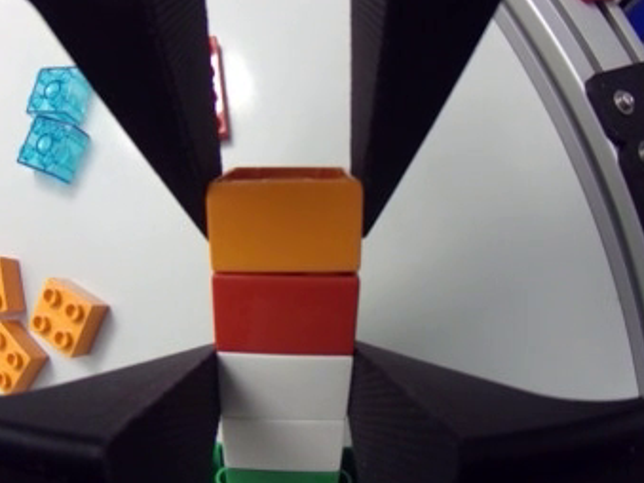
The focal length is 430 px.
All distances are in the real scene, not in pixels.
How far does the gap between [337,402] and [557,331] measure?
0.16 m

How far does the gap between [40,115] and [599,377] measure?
35.7 cm

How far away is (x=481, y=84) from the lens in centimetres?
22.7

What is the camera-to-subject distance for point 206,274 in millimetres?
210

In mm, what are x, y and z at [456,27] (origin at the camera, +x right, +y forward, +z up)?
(21, 56, 31)

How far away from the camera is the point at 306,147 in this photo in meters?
0.22

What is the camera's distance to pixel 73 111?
21.1 centimetres

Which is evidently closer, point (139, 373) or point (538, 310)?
point (139, 373)

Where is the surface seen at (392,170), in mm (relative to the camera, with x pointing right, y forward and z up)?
(13, 80, 13)

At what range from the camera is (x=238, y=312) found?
3.78 inches

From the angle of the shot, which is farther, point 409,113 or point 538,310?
point 538,310

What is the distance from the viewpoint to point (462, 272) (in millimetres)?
212

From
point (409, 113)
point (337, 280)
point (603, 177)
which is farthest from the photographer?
point (603, 177)

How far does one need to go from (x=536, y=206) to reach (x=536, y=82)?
7.5 centimetres

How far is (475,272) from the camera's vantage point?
0.21 m

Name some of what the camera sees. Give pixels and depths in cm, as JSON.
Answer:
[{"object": "red brick", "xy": [285, 310], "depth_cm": 9.6}, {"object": "white brick", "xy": [285, 405], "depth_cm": 10.4}, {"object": "orange brick", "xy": [285, 219], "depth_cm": 9.0}]

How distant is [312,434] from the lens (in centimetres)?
10.7

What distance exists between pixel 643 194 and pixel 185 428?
220 millimetres
